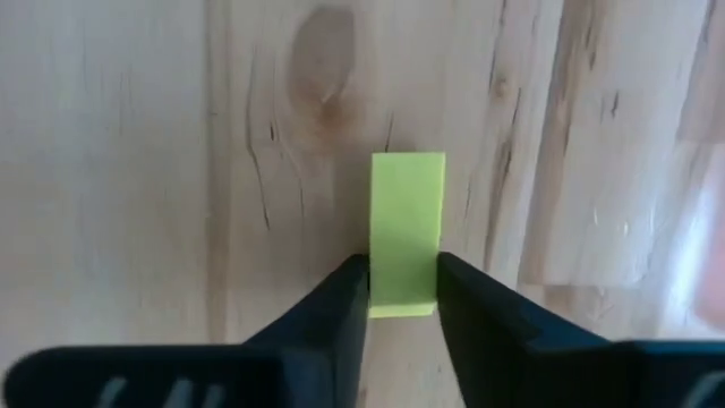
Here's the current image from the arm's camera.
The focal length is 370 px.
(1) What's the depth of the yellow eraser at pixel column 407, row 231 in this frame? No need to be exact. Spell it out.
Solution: nine centimetres
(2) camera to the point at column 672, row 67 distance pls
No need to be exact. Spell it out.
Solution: ten centimetres
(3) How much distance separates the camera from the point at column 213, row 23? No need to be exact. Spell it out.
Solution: nine centimetres
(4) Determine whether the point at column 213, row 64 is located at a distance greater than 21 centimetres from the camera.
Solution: no
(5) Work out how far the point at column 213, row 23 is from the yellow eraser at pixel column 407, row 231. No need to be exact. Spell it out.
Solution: seven centimetres
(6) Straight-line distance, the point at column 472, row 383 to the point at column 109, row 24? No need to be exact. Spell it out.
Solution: eleven centimetres
